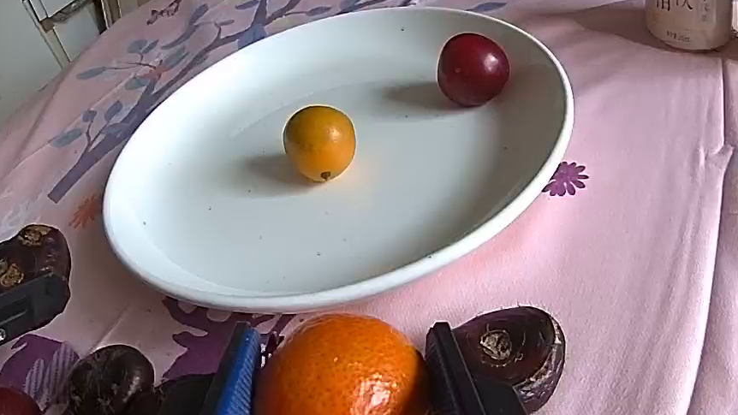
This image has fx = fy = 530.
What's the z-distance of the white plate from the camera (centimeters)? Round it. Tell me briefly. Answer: It's about 28 centimeters away.
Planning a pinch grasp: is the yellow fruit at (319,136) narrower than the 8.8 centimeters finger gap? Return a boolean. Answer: true
